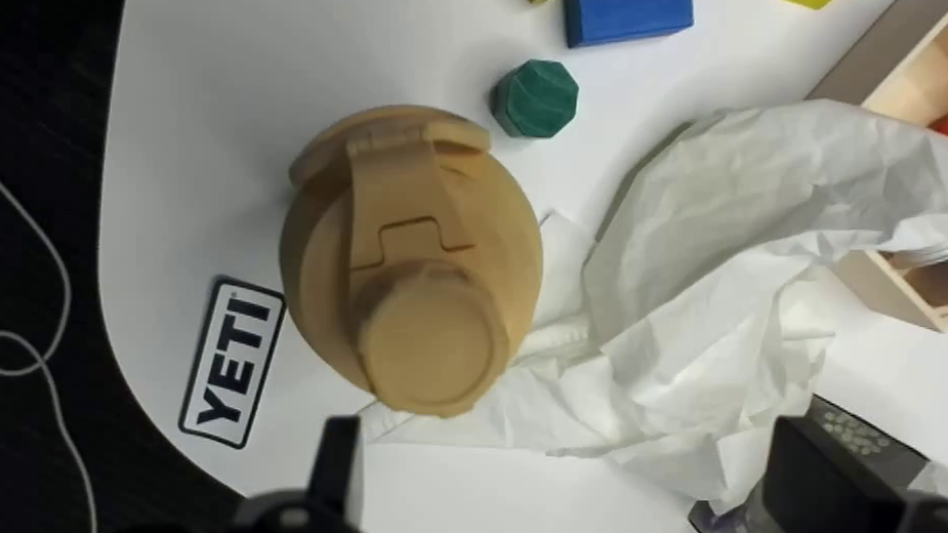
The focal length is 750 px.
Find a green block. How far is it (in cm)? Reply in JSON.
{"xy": [535, 98], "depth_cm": 40.6}
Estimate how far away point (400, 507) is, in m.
0.521
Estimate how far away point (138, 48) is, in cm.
42.3
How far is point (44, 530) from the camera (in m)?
1.398
